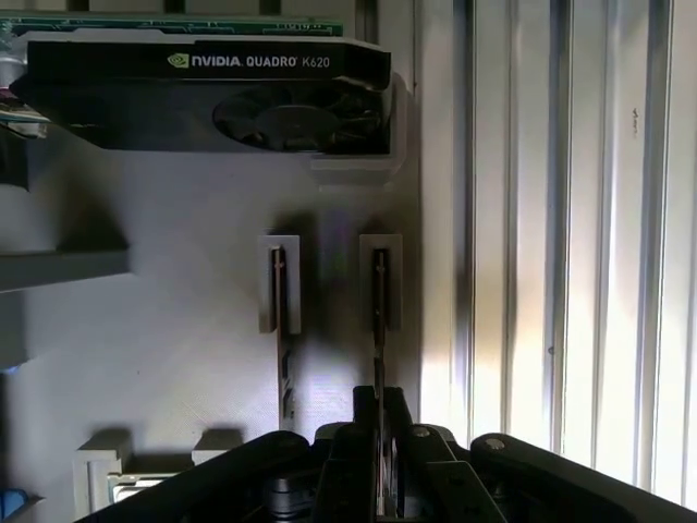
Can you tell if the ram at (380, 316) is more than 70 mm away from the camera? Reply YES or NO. YES
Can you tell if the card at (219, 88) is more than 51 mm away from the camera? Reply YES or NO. YES
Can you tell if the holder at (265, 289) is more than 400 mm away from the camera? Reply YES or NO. NO
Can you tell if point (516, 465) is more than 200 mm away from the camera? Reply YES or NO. NO
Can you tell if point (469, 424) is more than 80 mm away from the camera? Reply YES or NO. YES
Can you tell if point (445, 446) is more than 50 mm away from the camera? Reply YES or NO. YES
